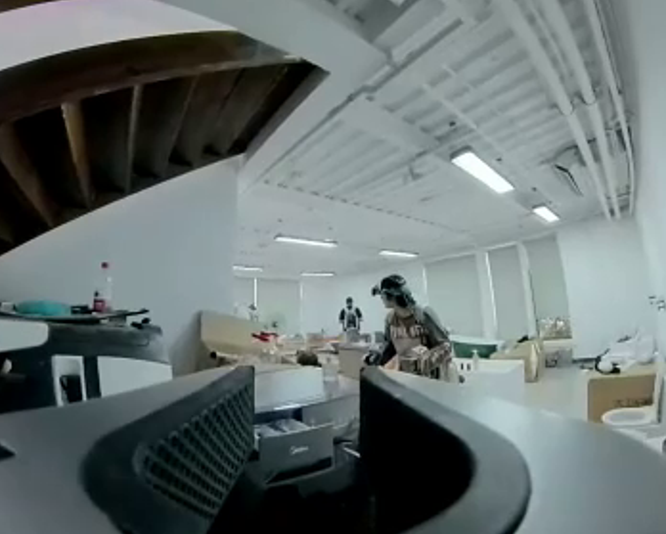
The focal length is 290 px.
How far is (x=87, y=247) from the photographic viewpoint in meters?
1.505

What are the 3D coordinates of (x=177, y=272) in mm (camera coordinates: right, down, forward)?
(-1136, 61, 1934)

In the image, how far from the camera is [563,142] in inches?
95.27

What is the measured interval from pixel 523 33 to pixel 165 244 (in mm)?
2454

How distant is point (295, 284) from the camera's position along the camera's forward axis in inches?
257.14

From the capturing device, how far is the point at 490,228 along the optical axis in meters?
5.118

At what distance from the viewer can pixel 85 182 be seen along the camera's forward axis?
1238 millimetres

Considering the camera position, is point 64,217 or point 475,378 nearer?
point 64,217

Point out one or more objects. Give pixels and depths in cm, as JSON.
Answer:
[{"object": "drawer", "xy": [291, 441], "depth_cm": 65.4}]

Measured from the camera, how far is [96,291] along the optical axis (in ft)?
2.871

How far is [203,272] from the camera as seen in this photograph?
208.4 centimetres

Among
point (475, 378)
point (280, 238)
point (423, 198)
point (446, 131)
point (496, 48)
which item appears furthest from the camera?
point (280, 238)

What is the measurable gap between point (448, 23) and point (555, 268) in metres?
5.219

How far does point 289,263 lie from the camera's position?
5.846 m

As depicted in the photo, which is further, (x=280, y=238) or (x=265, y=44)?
(x=280, y=238)

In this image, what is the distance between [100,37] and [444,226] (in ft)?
18.053

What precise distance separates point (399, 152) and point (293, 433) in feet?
8.617

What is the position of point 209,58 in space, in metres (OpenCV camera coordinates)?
(-0.483, -0.822, 0.901)
